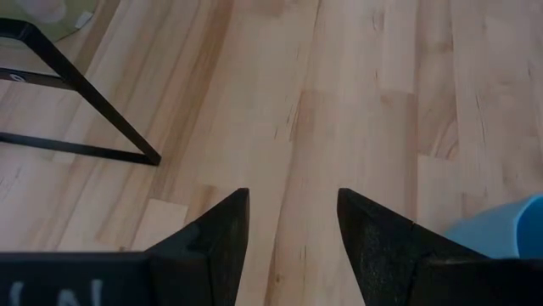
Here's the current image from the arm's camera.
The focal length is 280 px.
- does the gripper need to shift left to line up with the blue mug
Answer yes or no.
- No
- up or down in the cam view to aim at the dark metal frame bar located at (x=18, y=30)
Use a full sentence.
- In this camera frame, the fingers aim at the dark metal frame bar located at (x=18, y=30) once they move up.
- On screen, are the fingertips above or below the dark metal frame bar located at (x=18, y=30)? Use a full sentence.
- In the frame, the fingertips are below the dark metal frame bar located at (x=18, y=30).
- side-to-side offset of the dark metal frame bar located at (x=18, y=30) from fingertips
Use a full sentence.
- To line the gripper up with the dark metal frame bar located at (x=18, y=30), it needs to move 135 millimetres left.
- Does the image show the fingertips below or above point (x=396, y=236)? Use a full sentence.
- In the image, the fingertips are above point (x=396, y=236).
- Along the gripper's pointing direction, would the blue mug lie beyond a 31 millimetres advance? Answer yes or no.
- Yes
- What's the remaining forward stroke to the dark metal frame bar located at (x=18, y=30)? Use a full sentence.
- Ignoring sideways offset, the dark metal frame bar located at (x=18, y=30) is ahead of the fingertips along the gripper's axis by 50 millimetres.
